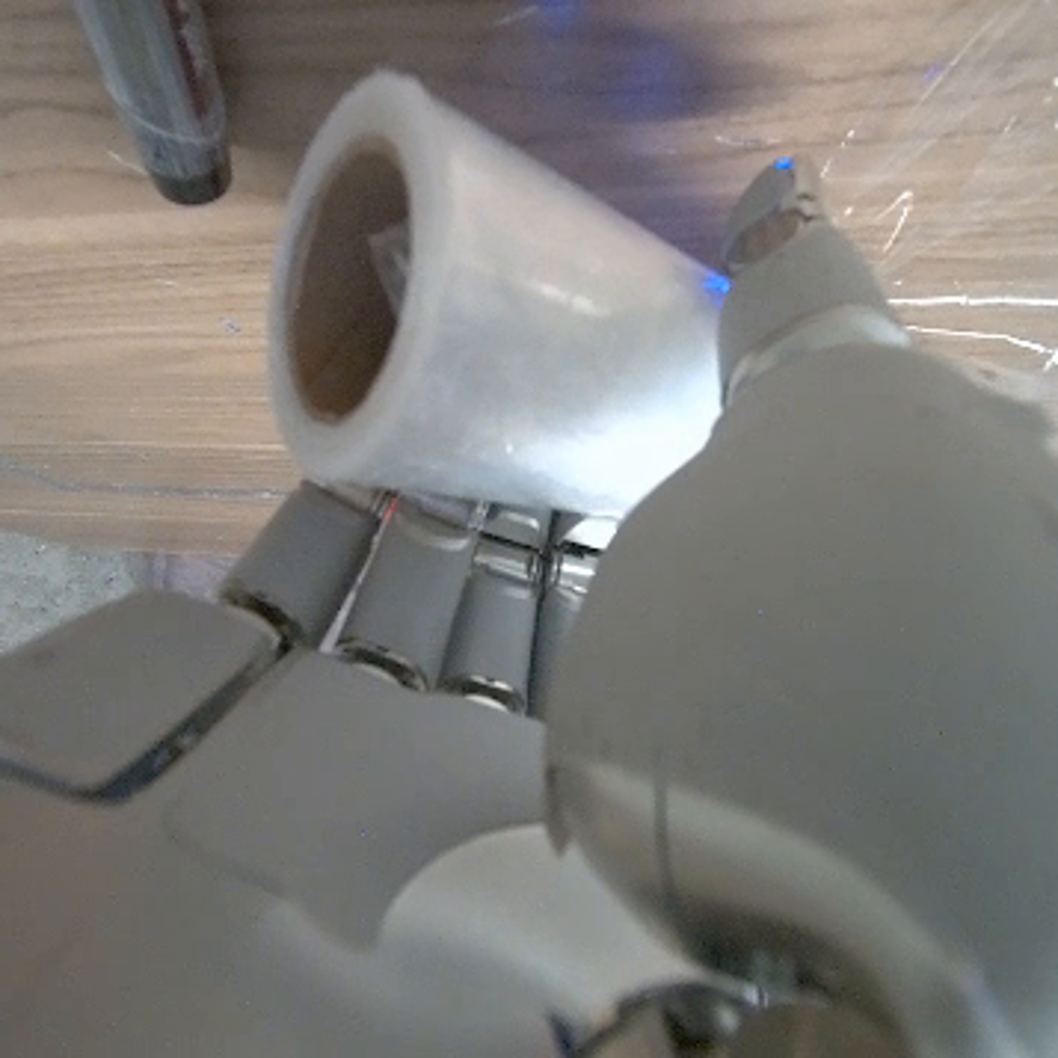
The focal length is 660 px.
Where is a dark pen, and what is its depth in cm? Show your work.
Position in the image: (155, 78)
Edge pixels: (112, 105), (218, 77)
Size in pixels = sqrt((218 - 112)**2 + (105 - 77)**2) = 110 px
True size ~ 2.0 cm
Distance = focal length * true size / size in pixels = 660 * 2.0 / 110 = 12.0 cm
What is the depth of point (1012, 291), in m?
0.19
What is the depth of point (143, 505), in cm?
52.3
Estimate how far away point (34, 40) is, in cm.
13.6
